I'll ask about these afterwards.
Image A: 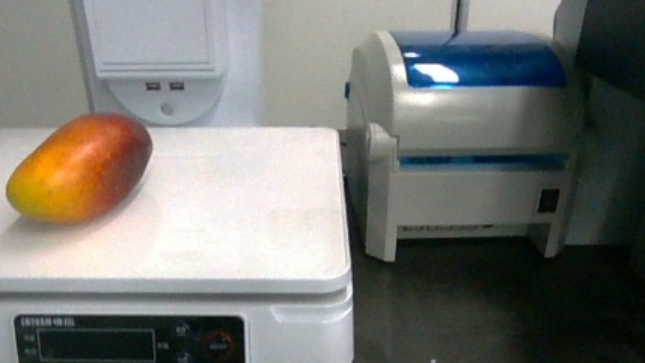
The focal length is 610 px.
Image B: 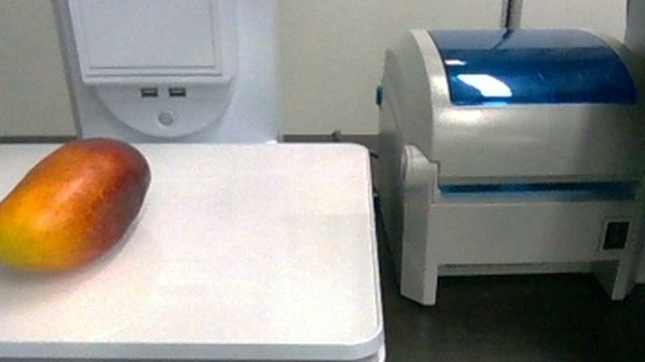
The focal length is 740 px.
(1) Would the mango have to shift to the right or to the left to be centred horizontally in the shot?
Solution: right
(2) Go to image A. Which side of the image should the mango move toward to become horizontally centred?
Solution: right
